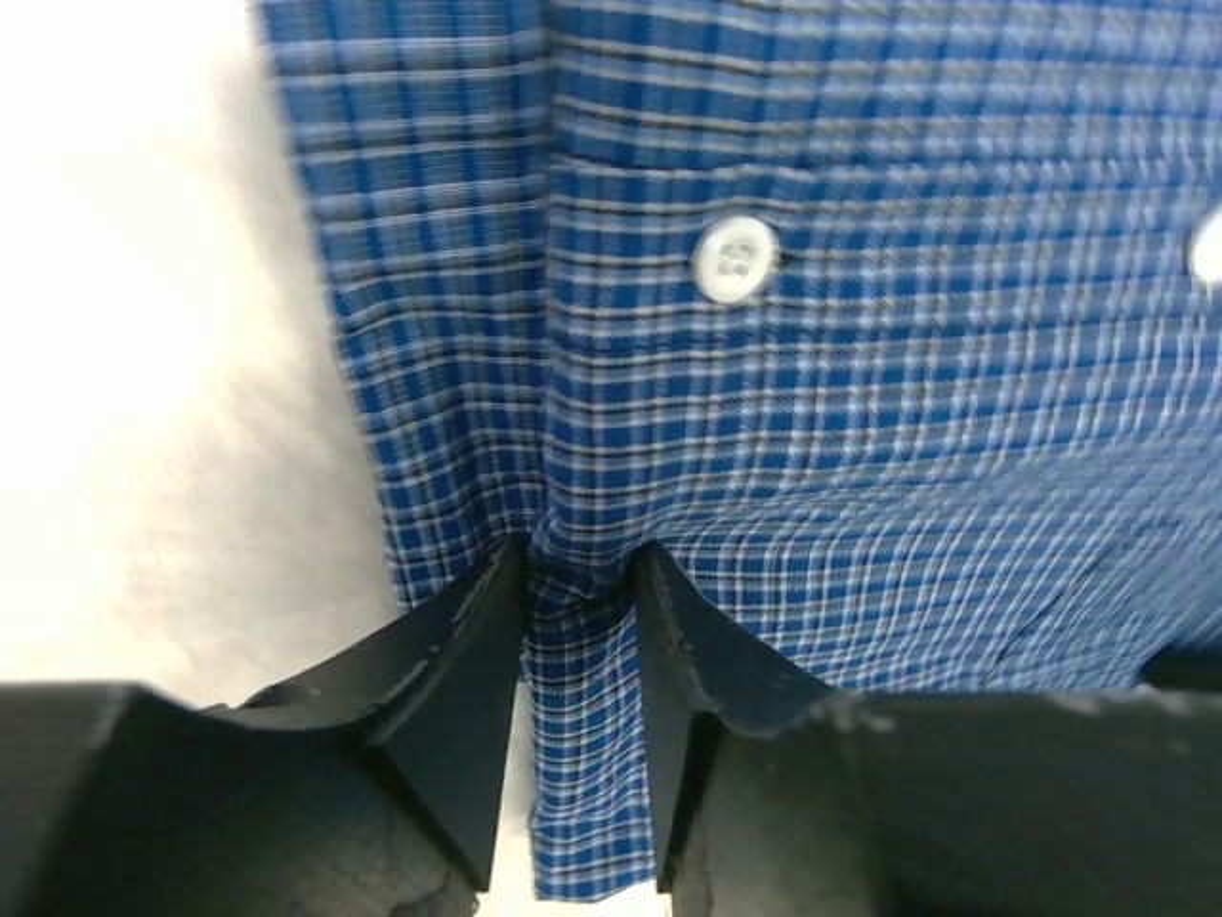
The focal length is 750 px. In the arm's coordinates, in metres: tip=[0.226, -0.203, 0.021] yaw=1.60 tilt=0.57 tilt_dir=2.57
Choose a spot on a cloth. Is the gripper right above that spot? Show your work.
Cloth: at (585, 631)
Where the gripper would land: (581, 553)
Error right in the picture ≈ 0.000 m
Error up in the picture ≈ -0.017 m
Picture right, in the arm's axes = (cos(yaw), sin(yaw)) = (cos(1.60), sin(1.60)) = (-0.029, 1.000)
Picture up, in the arm's axes = (-sin(yaw), cos(yaw)) = (-1.000, -0.029)
Move = error right × picture right + error up × picture up = 0.000 × (-0.029, 1.000) + (-0.017) × (-1.000, -0.029) = (0.017, 0.000) m
New position = tip + move = (0.226, -0.203) + (0.017, 0.000) = (0.243, -0.203) m
Length of the move = √(0.017² + 0.000²) = 0.017 m
Lined up (within 0.02 m)? 0.017 < 0.02, so yes
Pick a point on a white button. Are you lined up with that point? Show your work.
White button: at (737, 260)
Where the gripper would land: (581, 553)
Error right in the picture ≈ 0.025 m
Error up in the picture ≈ 0.057 m
Picture right, in the arm's axes = (cos(yaw), sin(yaw)) = (cos(1.60), sin(1.60)) = (-0.029, 1.000)
Picture up, in the arm's axes = (-sin(yaw), cos(yaw)) = (-1.000, -0.029)
Move = error right × picture right + error up × picture up = 0.025 × (-0.029, 1.000) + 0.057 × (-1.000, -0.029) = (-0.058, 0.023) m
New position = tip + move = (0.226, -0.203) + (-0.058, 0.023) = (0.168, -0.180) m
Length of the move = √((-0.058)² + 0.023²) = 0.062 m
Lined up (within 0.02 m)? 0.062 ≥ 0.02, so no
